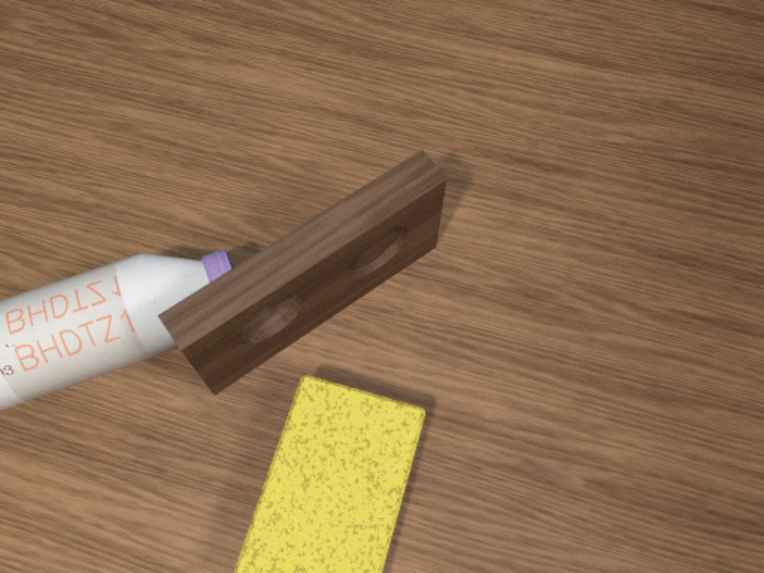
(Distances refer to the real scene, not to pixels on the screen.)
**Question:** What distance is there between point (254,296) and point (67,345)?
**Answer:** Approximately 9.9 cm.

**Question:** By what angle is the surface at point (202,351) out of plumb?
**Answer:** Approximately 0°.

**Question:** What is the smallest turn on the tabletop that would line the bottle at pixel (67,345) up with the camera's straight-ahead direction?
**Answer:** Approximately 68°.

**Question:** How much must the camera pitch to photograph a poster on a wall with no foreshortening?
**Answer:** Approximately 67°.

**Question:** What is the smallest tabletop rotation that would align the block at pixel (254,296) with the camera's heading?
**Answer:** Approximately 53°.

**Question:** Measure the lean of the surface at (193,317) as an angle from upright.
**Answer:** Approximately 90°.

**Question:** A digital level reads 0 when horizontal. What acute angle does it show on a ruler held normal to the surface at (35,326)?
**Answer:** Approximately 82°.

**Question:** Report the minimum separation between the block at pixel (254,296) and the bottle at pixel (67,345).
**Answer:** Approximately 0.6 cm.

